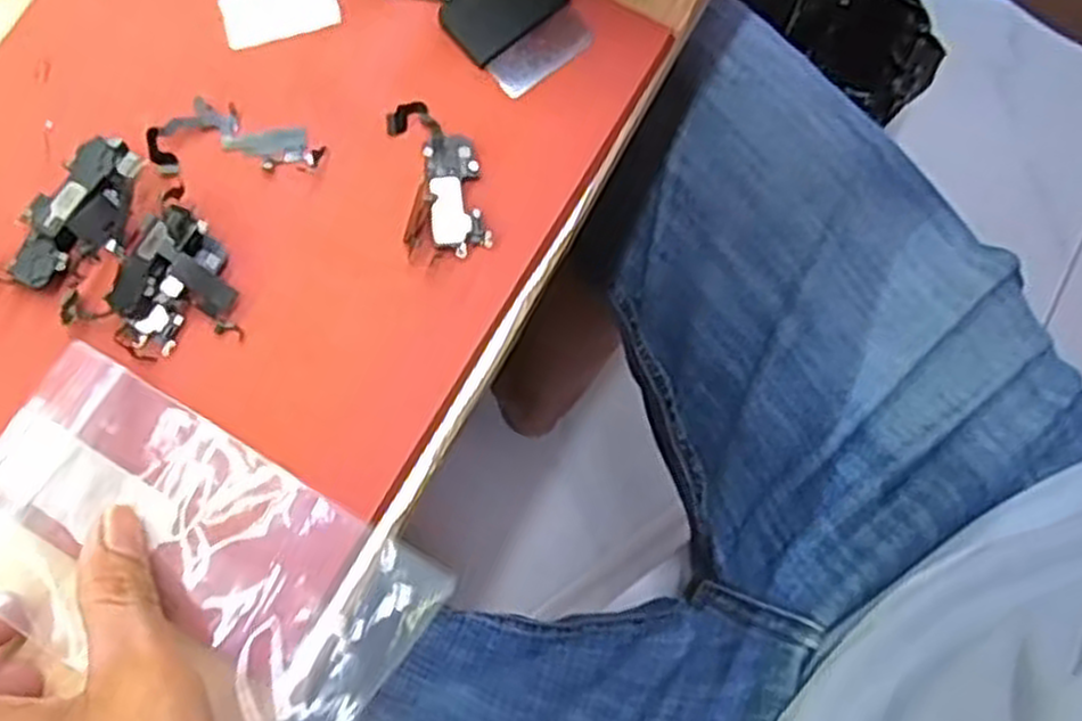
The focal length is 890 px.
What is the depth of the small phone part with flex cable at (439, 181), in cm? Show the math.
Edge pixels: (410, 102), (433, 257)
True span ≈ 5.1 cm
Span in the image = √((433 − 410)² + (257 − 102)²) = 157 px
Depth = focal length × true span / span in the image = 890 × 5.1 / 157 = 28.9 cm
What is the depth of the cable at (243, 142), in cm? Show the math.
Edge pixels: (148, 154), (325, 147)
True span ≈ 5.8 cm
Span in the image = √((325 − 148)² + (154 − 147)²) = 177 px
Depth = focal length × true span / span in the image = 890 × 5.8 / 177 = 29.2 cm
